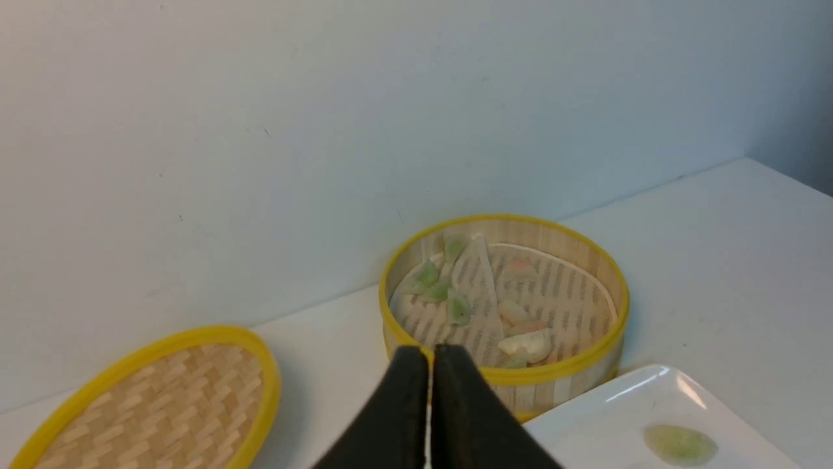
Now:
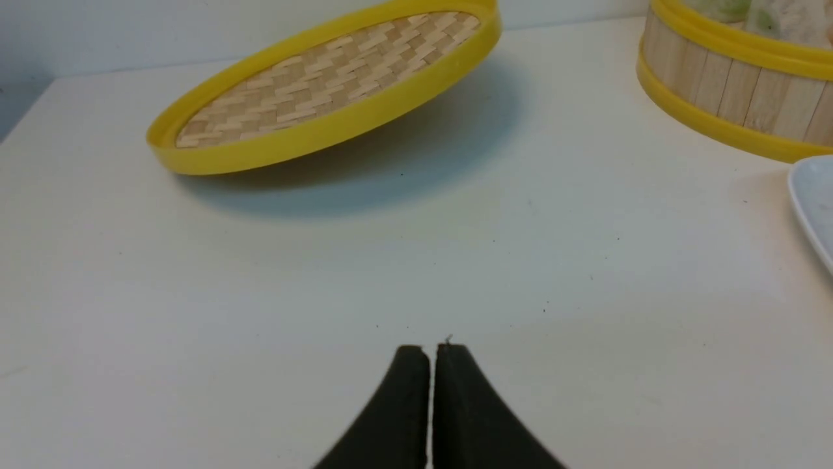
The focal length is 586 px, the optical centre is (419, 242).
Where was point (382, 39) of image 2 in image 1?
[182, 370]
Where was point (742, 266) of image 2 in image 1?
out of view
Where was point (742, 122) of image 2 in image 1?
hidden
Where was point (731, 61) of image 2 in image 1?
hidden
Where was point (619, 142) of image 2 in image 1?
hidden
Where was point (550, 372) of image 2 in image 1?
out of view
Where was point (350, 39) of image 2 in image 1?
[153, 368]
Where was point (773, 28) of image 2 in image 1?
[470, 307]
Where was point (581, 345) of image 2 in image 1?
out of view
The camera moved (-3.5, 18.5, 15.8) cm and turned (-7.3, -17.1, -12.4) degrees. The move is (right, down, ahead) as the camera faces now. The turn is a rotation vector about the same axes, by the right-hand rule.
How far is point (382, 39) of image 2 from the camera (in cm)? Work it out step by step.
Match in image 1: (182, 370)
Lens distortion: small
With the camera's turn undone = (182, 370) rotated by (7.3, 17.1, 12.4) degrees = (358, 256)
Shift in y = 256 - 39 = 217 px
Pixels from centre = 256 - 242 = 14 px
Depth = (focal length * move down - pixels from centre * move ahead) / shift = (586 * 18.5 - 14 * 15.8) / 217 = (10841 - 221.2) / 217 = 10619.8 / 217 = 48.9 cm
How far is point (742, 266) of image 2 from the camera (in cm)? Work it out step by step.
Match in image 1: out of view, so can't triangulate
Depth by eye: about 31.8 cm
